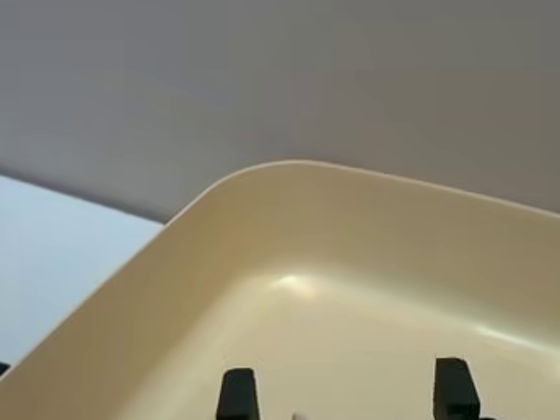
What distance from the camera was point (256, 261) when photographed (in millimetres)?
384

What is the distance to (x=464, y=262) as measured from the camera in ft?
1.093

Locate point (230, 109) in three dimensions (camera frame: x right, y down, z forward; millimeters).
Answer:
(-27, -56, 373)

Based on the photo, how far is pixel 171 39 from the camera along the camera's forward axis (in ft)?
1.186

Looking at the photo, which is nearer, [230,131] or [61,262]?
[230,131]

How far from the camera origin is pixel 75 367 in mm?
292

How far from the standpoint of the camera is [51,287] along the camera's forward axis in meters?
0.448

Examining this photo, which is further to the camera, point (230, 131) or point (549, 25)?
point (230, 131)

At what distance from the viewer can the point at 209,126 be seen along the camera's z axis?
39.0cm

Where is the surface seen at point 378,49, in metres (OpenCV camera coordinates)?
(0.046, -0.074, 0.298)

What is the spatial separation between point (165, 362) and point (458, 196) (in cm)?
17.5

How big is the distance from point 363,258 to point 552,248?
4.24 inches

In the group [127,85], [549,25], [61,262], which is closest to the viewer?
[549,25]

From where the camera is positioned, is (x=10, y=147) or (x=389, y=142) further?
(x=10, y=147)

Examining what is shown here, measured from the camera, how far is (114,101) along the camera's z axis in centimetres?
42.1

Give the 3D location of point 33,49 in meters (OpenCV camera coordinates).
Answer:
(-0.156, -0.101, 0.428)

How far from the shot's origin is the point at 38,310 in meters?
0.433

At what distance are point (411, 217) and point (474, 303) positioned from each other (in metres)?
0.060

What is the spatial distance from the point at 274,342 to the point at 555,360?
0.154m

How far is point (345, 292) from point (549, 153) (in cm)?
14.8

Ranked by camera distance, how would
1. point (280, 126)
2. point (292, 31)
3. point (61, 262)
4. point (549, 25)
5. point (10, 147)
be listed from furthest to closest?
point (10, 147)
point (61, 262)
point (280, 126)
point (292, 31)
point (549, 25)

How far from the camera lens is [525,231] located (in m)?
0.305

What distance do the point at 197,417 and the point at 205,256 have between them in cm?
8.5
